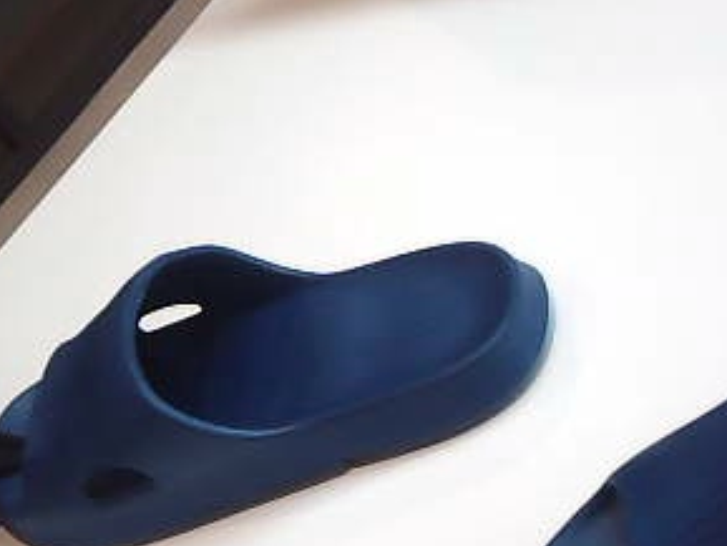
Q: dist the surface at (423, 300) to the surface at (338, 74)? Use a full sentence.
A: A string stretched from the surface at (423, 300) to the surface at (338, 74) would measure 287 mm.
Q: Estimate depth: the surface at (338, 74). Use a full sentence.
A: The depth of the surface at (338, 74) is 706 mm.
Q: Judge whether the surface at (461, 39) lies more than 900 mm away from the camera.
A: no
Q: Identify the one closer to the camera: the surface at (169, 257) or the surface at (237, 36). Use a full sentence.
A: Looking at the surface at (169, 257) and the surface at (237, 36), what sits nearer the lens is the surface at (169, 257).
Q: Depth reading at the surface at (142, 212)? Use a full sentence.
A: From where the picture was taken, the surface at (142, 212) is about 713 mm away.
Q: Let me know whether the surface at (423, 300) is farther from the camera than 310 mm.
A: yes
